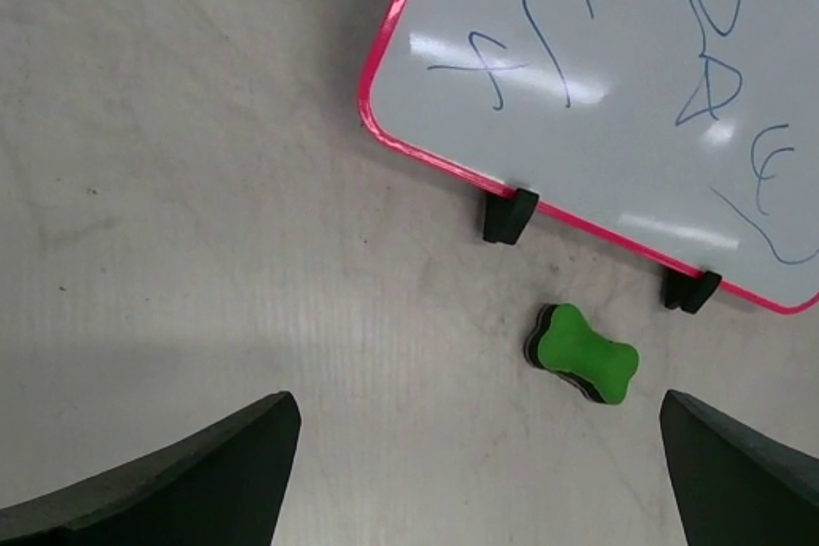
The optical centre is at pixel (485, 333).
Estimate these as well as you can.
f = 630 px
What is the position of the green eraser relative to the gripper's fingertip point, as x, y, z in metres with camera axes x right, y down, z forward? (0.048, -0.010, 0.212)
